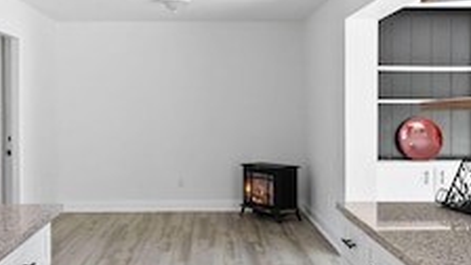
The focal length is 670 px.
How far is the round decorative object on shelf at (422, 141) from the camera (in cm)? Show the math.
Edge pixels: (395, 138), (443, 138)
Actual size ≈ 26.2 cm
Size in the image = 443 - 395 = 48 px
Depth = focal length · actual size / size in the image = 670 · 26.2 / 48 = 365.7 cm
